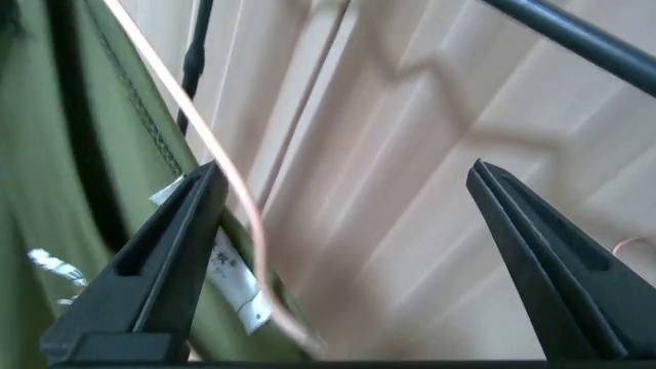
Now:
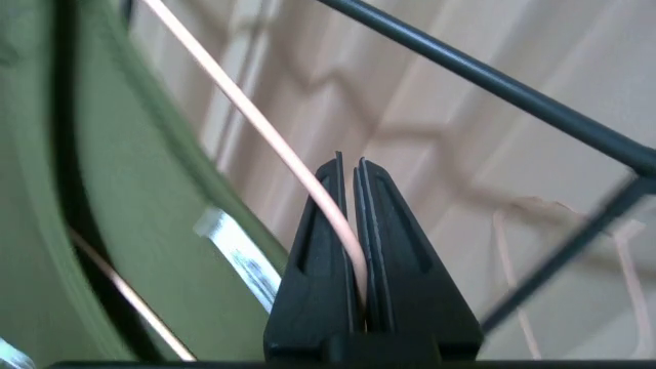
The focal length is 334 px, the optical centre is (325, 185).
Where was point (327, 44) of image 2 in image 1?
[425, 27]
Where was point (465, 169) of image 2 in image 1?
[580, 189]
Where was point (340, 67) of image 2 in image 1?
[439, 54]
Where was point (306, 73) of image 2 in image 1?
[394, 58]
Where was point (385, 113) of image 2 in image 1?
[482, 113]
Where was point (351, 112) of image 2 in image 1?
[442, 107]
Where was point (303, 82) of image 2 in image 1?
[390, 69]
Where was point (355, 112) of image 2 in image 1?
[447, 108]
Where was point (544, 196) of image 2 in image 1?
out of view
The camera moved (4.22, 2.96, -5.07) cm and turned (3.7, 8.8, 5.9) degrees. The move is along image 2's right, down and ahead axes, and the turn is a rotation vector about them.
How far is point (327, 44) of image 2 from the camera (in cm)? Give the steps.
Match in image 1: (425, 27)
Lens distortion: small
Corrected for the turn = (425, 27) rotated by (-3.7, -8.8, -5.9) degrees = (355, 50)
Parallax in x = 355 - 327 = 28 px
Pixels from centre = 355 - 325 = 30 px
Depth = (focal length × move right - pixels from centre × move ahead) / parallax = (334 × 4.22 - 30 × (-5.07)) / 28 = (1409.48 - (-152.1)) / 28 = 1561.58 / 28 = 55.8 cm
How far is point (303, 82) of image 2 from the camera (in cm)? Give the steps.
Match in image 1: (390, 69)
Lens distortion: small
Corrected for the turn = (390, 69) rotated by (-3.7, -8.8, -5.9) degrees = (327, 91)
Parallax in x = 327 - 303 = 24 px
Pixels from centre = 327 - 325 = 2 px
Depth = (focal length × move right - pixels from centre × move ahead) / parallax = (334 × 4.22 - 2 × (-5.07)) / 24 = (1409.48 - (-10.14)) / 24 = 1419.62 / 24 = 59.2 cm
